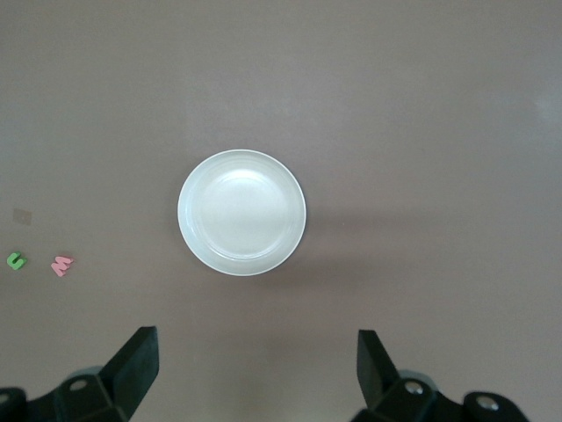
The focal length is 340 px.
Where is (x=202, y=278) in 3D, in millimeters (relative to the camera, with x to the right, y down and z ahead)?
(-135, 110, 566)

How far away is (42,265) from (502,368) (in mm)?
804

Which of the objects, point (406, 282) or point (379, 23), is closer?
point (379, 23)

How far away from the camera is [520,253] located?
1.809 ft

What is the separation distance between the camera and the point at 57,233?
1.834ft

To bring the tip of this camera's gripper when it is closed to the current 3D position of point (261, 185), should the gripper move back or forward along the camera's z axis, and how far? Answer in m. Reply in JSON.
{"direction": "forward", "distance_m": 0.376}

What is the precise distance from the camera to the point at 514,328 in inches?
22.41

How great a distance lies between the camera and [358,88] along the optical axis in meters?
0.518

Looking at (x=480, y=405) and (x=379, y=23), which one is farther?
(x=379, y=23)

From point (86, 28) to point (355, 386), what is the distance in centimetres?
72.4

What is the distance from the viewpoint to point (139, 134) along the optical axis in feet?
1.750

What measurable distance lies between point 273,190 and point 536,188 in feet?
1.372

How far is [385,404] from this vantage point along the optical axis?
0.097 meters

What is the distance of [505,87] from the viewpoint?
0.514 meters

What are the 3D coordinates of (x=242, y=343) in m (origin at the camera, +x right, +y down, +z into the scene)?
(-0.069, 0.224, 0.581)

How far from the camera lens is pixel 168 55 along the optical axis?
1.690 feet

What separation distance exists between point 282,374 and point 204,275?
0.220 metres

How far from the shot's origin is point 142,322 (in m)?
0.579

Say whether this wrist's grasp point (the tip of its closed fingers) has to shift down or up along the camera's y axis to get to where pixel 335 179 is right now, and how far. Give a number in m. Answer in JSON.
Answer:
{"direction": "up", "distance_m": 0.111}

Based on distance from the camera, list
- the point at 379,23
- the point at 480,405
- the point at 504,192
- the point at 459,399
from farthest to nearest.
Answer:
the point at 459,399, the point at 504,192, the point at 379,23, the point at 480,405

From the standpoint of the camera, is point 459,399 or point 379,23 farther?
point 459,399

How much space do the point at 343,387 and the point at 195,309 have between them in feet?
0.953

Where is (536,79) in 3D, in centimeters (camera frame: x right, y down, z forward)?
(38.4, -20.2, 51.2)

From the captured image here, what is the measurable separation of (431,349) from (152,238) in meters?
0.506

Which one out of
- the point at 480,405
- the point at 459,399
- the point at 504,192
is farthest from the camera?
the point at 459,399

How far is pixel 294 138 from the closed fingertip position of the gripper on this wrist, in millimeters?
407

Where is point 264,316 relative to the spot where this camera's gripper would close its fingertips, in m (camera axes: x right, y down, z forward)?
(-0.020, 0.117, 0.410)
